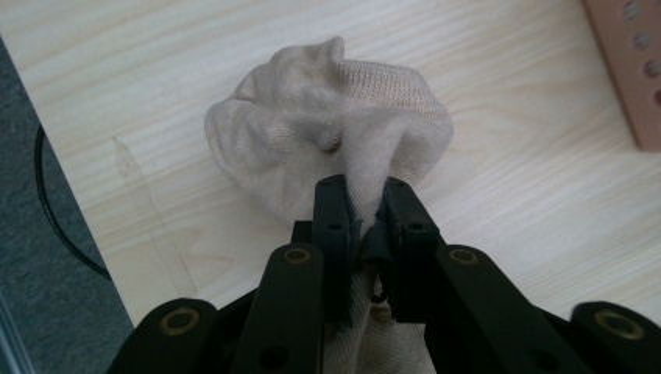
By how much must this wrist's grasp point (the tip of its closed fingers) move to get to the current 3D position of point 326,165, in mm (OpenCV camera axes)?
(-11, -15, 10)

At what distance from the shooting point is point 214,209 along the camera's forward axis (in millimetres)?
176

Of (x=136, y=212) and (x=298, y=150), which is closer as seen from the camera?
(x=298, y=150)

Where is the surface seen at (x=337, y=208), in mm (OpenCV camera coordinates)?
(2, 5, 89)

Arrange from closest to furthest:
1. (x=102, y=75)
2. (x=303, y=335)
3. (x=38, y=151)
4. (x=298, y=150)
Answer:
(x=303, y=335), (x=298, y=150), (x=102, y=75), (x=38, y=151)

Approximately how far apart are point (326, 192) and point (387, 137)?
2.4 cm

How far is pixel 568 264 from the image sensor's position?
186 millimetres

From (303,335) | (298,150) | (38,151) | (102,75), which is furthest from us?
(38,151)

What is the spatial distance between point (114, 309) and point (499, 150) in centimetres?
94.2

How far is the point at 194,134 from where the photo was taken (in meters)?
0.175

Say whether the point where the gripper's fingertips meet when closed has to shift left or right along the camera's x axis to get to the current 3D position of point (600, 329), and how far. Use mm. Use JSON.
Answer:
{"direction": "right", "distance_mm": 35}

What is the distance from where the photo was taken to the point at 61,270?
2.649ft

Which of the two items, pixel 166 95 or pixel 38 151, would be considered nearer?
pixel 166 95

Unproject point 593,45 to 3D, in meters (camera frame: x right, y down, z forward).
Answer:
(0.146, -0.078, 0.186)

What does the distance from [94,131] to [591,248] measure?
274 mm

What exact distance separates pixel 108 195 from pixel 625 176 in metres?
0.280

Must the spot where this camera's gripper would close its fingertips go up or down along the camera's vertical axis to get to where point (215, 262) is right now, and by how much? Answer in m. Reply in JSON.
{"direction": "down", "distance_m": 0.032}

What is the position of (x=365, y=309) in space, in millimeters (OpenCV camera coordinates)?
(9, 32, 89)

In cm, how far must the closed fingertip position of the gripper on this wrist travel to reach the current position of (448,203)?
8.8

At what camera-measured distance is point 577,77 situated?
186 millimetres

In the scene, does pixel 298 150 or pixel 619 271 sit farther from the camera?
pixel 619 271

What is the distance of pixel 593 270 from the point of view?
0.614ft

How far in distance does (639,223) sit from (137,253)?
274 millimetres

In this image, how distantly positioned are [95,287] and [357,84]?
3.115ft

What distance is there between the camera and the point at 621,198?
188 mm

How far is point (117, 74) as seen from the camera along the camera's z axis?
6.80 inches

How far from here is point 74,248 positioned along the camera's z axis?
2.619 ft
